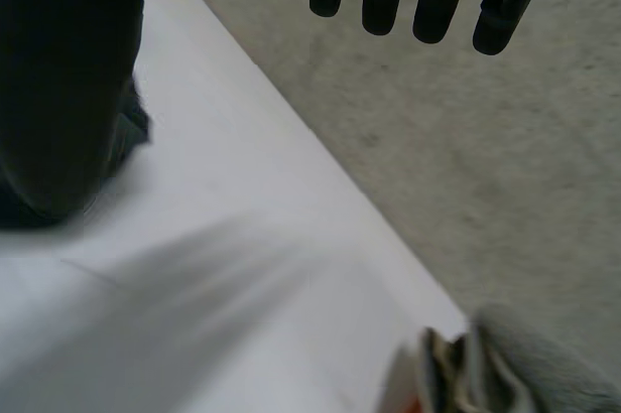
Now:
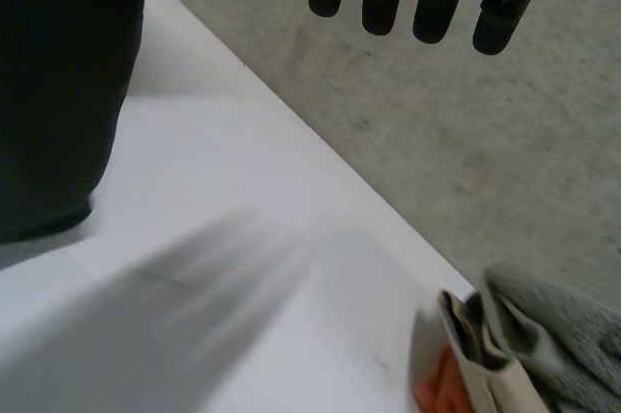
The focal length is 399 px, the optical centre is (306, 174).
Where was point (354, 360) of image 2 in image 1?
[311, 393]
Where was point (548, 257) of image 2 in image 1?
[558, 304]
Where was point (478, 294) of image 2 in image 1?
[465, 337]
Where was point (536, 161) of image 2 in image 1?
[553, 198]
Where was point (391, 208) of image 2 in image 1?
[392, 230]
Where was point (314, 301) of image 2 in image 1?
[277, 322]
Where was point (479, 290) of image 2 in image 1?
[469, 332]
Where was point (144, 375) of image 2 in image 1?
[44, 385]
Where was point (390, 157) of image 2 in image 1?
[397, 177]
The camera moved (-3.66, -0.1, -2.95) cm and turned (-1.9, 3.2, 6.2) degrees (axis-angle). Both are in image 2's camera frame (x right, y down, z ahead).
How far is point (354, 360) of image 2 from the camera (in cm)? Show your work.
In image 1: (311, 393)
Lens distortion: small
With the camera's turn undone = (311, 393) rotated by (1.9, -3.2, -6.2) degrees = (311, 375)
Shift in x = 311 - 354 = -43 px
Pixels from centre = 311 - 306 = 5 px
Depth = (focal length * move right - pixels from centre * move ahead) / shift = (399 * (-3.66) - 5 * (-2.95)) / (-43) = (-1460.34 - (-14.75)) / (-43) = -1445.59 / (-43) = 33.6 cm
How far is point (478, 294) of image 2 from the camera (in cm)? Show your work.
In image 1: (465, 337)
Lens distortion: small
With the camera's turn undone = (465, 337) rotated by (1.9, -3.2, -6.2) degrees = (453, 302)
Shift in x = 453 - 478 = -25 px
Pixels from centre = 453 - 306 = 147 px
Depth = (focal length * move right - pixels from centre * move ahead) / shift = (399 * (-3.66) - 147 * (-2.95)) / (-25) = (-1460.34 - (-433.65)) / (-25) = -1026.69 / (-25) = 41.1 cm
